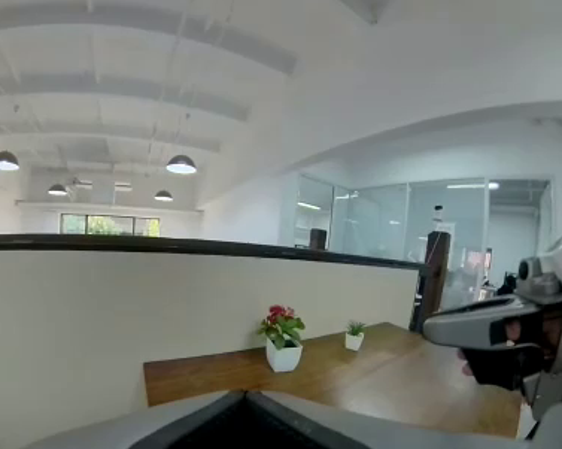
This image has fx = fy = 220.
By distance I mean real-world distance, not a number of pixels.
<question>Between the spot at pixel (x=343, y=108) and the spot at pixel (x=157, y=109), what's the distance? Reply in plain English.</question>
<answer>I get 3.01 m.</answer>
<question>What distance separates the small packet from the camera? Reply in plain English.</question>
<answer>I can't spot any small packet.</answer>
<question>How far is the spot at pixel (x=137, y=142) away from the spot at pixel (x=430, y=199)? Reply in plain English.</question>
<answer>Around 5.51 m, point to point.</answer>
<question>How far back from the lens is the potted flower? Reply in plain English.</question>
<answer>Looks like 0.44 m.</answer>
